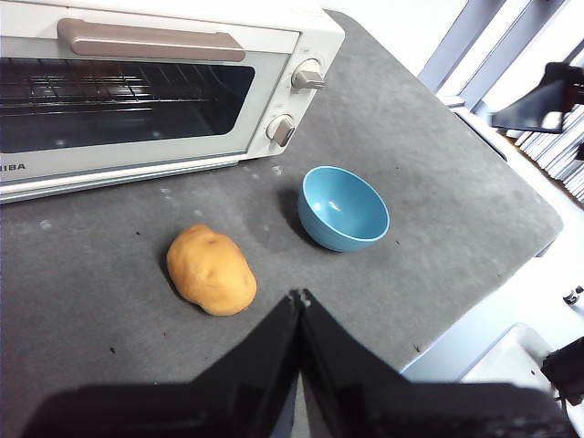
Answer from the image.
Compare the true physical dimensions of the potato at pixel (212, 270) and the bowl at pixel (343, 208). Which is smaller? potato
Moving the bowl at pixel (343, 208) toward the potato at pixel (212, 270): is that a move to the left or to the right in this view? left
Camera-relative depth: does the bowl at pixel (343, 208) move closer or farther to get to the potato at pixel (212, 270)? closer
